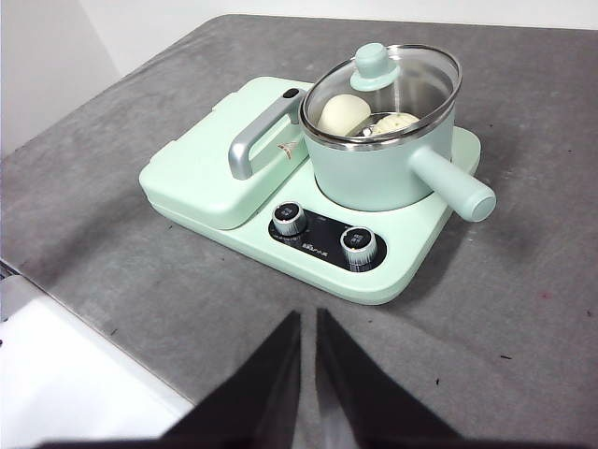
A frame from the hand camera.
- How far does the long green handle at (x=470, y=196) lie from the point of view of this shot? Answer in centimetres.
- 33.7 centimetres
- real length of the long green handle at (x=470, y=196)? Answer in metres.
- 0.085 metres
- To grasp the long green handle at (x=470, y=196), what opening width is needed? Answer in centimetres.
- 2.8 centimetres
